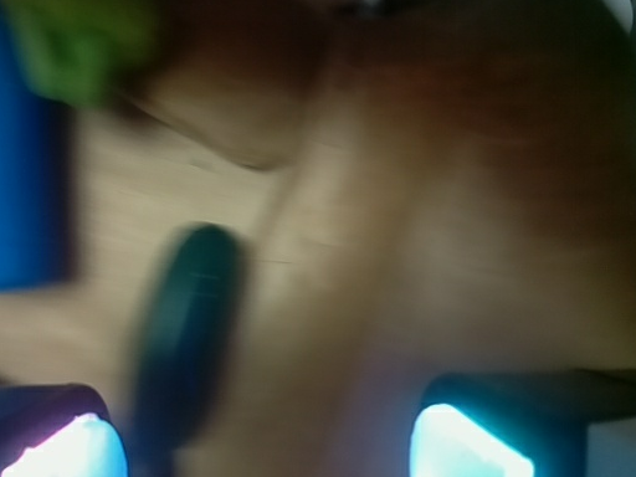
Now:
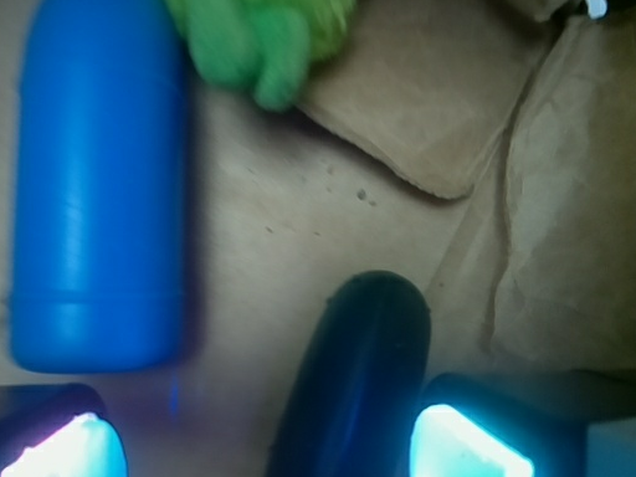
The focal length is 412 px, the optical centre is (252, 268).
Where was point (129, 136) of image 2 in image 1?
[1, 132]
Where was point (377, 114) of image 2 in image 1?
[199, 102]
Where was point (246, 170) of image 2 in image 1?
[109, 149]
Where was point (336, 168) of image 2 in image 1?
[176, 144]
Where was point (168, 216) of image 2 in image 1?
[33, 185]
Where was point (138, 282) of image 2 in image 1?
[10, 229]
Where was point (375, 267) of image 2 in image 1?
[207, 218]
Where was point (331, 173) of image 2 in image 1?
[172, 148]
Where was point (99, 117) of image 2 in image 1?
out of view
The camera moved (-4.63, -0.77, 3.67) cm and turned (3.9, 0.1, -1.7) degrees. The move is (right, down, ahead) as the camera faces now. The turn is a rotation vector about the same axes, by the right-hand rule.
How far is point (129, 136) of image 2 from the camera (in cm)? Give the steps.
Same point in image 1: (1, 132)
Lens distortion: too large to triangulate
Depth by eye ≈ 7.6 cm
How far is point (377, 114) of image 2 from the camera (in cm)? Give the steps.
Same point in image 1: (199, 102)
Lens distortion: small
With the camera's turn undone = (199, 102) rotated by (-3.9, -0.1, 1.7) degrees = (204, 132)
Shift in x = 204 − 377 = -173 px
Pixels from centre = 204 − 252 = -48 px
Depth = (focal length × move right − pixels from centre × move ahead) ÷ shift = (412 × (-4.63) − (-48) × 3.67) ÷ (-173) = (-1907.56 − (-176.16)) ÷ (-173) = -1731.4 ÷ (-173) = 10.0 cm
